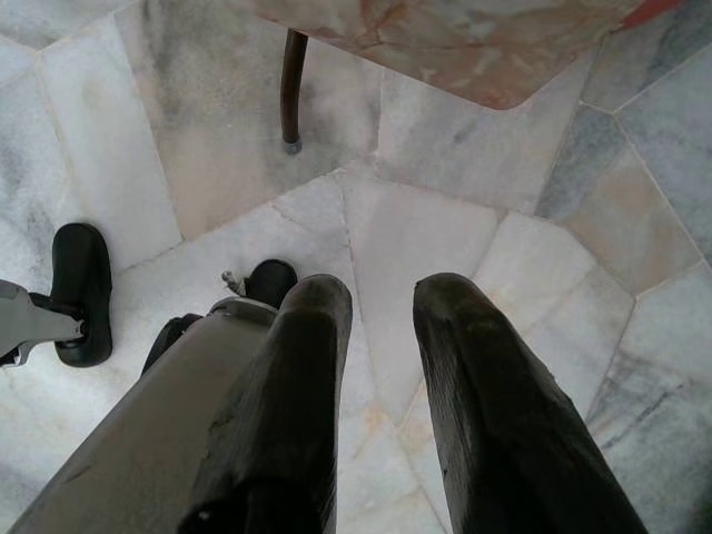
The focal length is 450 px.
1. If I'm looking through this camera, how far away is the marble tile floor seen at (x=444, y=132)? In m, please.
0.650 m
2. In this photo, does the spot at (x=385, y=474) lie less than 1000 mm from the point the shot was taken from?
Yes
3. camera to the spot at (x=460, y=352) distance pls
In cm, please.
7.0 cm
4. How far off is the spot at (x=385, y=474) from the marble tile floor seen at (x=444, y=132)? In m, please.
0.524 m
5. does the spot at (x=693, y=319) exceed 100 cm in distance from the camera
No
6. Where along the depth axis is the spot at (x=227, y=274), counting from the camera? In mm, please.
646 mm
